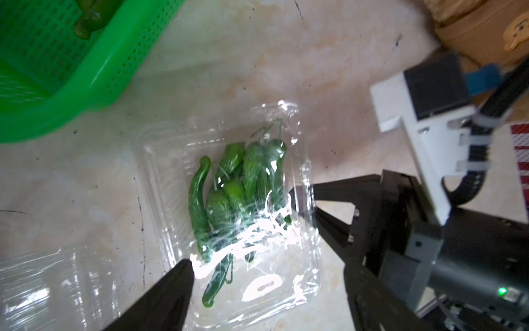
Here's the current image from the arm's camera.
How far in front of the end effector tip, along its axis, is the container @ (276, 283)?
92 millimetres.
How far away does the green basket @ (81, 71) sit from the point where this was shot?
111 millimetres.
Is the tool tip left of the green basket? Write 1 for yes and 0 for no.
0
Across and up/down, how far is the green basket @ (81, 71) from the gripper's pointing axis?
111 millimetres left and 84 millimetres up.
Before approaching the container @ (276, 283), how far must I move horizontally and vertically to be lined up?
14 millimetres right and 159 millimetres down.
